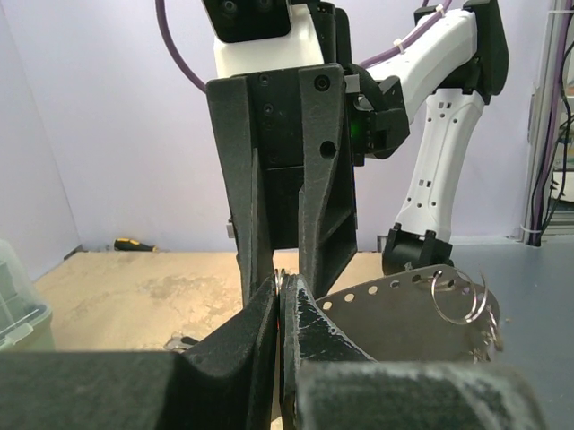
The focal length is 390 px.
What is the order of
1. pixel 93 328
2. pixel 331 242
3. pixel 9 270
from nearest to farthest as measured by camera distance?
pixel 331 242 → pixel 9 270 → pixel 93 328

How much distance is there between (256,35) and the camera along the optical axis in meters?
0.201

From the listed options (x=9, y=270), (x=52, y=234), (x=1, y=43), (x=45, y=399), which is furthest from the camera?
(x=52, y=234)

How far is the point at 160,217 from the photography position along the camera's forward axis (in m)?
0.925

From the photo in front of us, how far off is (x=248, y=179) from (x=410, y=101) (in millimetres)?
250

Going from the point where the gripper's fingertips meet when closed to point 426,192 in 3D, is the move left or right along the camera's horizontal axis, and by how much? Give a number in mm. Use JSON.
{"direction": "right", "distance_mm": 181}

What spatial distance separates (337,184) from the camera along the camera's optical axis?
0.649ft

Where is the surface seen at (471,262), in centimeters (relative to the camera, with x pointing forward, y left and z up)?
(69.6, -34.3, -8.9)

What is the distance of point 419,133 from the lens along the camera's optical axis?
73.6 centimetres

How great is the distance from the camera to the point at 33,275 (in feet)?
2.816

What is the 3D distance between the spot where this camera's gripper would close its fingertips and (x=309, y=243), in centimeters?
2.2

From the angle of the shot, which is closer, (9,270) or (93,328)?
(9,270)

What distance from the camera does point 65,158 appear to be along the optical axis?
0.916 m

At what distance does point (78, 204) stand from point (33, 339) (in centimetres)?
56.1

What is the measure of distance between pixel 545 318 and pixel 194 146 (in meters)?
0.715

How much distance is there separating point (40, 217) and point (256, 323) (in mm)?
945

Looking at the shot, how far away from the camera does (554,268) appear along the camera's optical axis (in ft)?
2.137

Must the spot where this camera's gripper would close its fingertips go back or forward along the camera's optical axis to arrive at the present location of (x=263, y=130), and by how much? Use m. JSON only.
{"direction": "forward", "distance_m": 0.057}

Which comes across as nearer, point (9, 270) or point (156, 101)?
point (9, 270)

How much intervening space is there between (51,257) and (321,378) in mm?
1028

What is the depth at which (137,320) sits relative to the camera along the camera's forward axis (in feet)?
2.122

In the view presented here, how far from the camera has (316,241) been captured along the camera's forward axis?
0.538 ft

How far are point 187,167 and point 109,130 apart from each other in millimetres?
190

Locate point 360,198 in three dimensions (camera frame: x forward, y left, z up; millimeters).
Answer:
(811, -156, 35)

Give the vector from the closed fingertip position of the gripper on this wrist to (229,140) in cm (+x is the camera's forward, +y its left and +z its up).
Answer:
(4.2, 2.8, 6.2)

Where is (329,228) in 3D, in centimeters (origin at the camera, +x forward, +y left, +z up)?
(18.2, -2.0, -0.7)

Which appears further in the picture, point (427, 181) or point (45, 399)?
point (427, 181)
